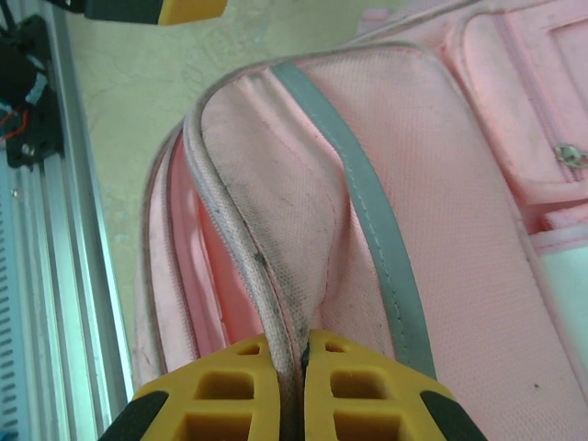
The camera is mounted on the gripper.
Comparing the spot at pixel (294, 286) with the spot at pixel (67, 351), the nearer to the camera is the spot at pixel (294, 286).
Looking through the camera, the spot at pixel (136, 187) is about 36.4 centimetres away.
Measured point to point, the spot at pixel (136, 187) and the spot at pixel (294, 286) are 32.3 centimetres apart.
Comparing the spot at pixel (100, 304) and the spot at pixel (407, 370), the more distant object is the spot at pixel (100, 304).
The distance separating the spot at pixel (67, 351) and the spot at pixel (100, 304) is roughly 5.5 centimetres.
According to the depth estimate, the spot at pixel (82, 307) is 35.2 centimetres from the camera.
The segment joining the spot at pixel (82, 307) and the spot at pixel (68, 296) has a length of 2.2 centimetres.
